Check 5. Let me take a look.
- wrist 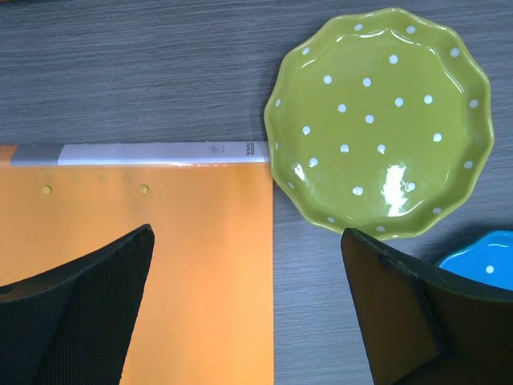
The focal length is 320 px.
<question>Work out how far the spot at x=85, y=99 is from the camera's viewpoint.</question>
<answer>Measured from the camera, the spot at x=85, y=99 is 0.282 m away.</answer>
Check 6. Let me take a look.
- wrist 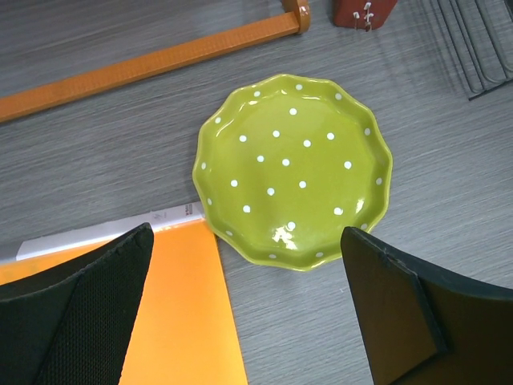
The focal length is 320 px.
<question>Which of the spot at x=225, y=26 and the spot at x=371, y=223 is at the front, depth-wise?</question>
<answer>In the comparison between the spot at x=225, y=26 and the spot at x=371, y=223, the closer to the camera is the spot at x=371, y=223.</answer>
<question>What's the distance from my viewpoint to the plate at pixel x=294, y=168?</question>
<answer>From the lens, the plate at pixel x=294, y=168 is about 0.322 m away.</answer>
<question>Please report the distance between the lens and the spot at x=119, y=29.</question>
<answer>The estimated depth of the spot at x=119, y=29 from the camera is 0.351 m.</answer>
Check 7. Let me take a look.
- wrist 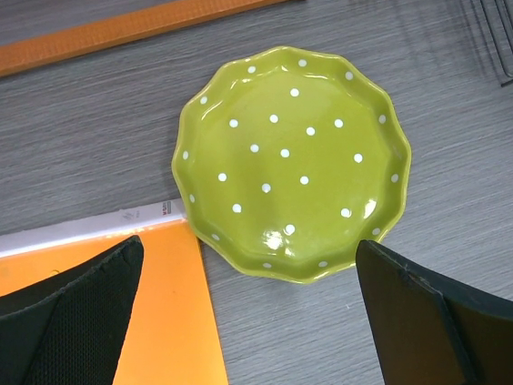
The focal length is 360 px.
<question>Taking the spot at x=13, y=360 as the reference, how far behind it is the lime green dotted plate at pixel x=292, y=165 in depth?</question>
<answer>Relative to the spot at x=13, y=360, the lime green dotted plate at pixel x=292, y=165 is further back by 0.236 m.</answer>
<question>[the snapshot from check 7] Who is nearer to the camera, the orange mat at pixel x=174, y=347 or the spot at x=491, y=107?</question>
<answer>Weighing the orange mat at pixel x=174, y=347 against the spot at x=491, y=107 for camera distance, the nearer is the orange mat at pixel x=174, y=347.</answer>
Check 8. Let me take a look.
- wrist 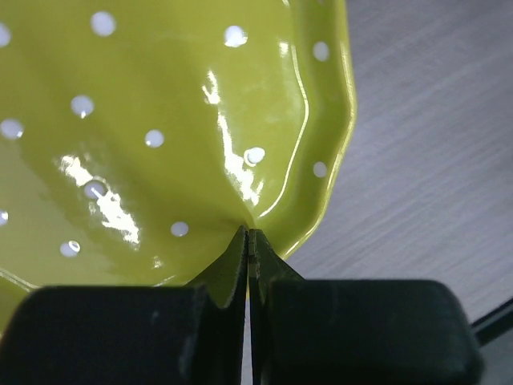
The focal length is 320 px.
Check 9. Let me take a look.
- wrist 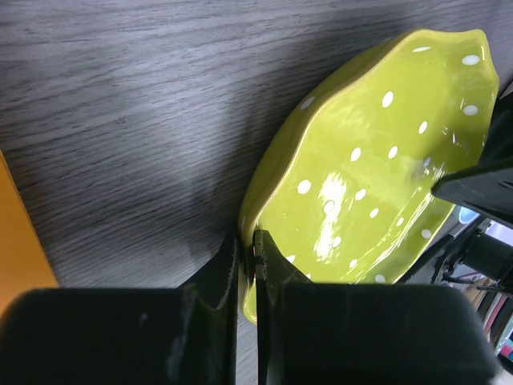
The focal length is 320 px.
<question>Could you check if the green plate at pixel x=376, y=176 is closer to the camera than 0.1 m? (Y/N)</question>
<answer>N</answer>
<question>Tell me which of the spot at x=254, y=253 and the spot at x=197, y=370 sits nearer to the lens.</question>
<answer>Of the two, the spot at x=254, y=253 and the spot at x=197, y=370, the one nearest the camera is the spot at x=197, y=370.</answer>
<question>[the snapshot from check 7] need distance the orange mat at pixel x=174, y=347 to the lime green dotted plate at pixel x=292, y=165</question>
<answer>A straight line from the orange mat at pixel x=174, y=347 to the lime green dotted plate at pixel x=292, y=165 would be 0.177 m long.</answer>
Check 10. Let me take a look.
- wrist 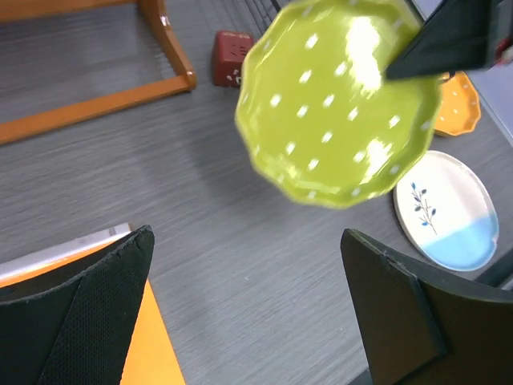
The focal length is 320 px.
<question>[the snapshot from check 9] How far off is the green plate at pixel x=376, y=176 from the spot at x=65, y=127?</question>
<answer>Going straight from the spot at x=65, y=127 to the green plate at pixel x=376, y=176 covers 0.164 m.</answer>
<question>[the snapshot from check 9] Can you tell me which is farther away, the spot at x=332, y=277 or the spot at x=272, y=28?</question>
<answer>Ranking the spot at x=332, y=277 and the spot at x=272, y=28 by depth, the farther comes out as the spot at x=332, y=277.</answer>
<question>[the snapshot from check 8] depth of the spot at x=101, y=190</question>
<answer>From where the picture was taken, the spot at x=101, y=190 is about 0.134 m away.</answer>
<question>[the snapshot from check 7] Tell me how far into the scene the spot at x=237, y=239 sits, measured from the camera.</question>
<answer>The picture puts the spot at x=237, y=239 at a depth of 0.291 m.</answer>
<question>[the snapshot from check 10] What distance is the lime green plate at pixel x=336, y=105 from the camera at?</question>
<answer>The scene depth at the lime green plate at pixel x=336, y=105 is 0.300 m.</answer>
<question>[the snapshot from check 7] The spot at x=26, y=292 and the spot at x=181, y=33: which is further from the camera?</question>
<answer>From the camera's viewpoint, the farther of the spot at x=26, y=292 and the spot at x=181, y=33 is the spot at x=181, y=33.</answer>
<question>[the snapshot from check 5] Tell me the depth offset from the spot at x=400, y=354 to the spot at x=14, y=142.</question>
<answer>How much farther the spot at x=14, y=142 is than the spot at x=400, y=354 from the camera: 0.191 m.</answer>
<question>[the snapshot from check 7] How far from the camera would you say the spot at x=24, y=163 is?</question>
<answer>In camera coordinates, the spot at x=24, y=163 has a depth of 0.301 m.</answer>
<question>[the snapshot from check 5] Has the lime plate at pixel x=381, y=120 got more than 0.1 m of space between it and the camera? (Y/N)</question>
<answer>Y</answer>
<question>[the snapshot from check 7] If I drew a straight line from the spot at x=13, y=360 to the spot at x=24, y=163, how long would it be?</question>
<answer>The real-world distance between the spot at x=13, y=360 and the spot at x=24, y=163 is approximately 0.281 m.</answer>
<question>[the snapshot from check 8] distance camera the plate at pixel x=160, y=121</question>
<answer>The plate at pixel x=160, y=121 lies at roughly 0.130 m from the camera.</answer>
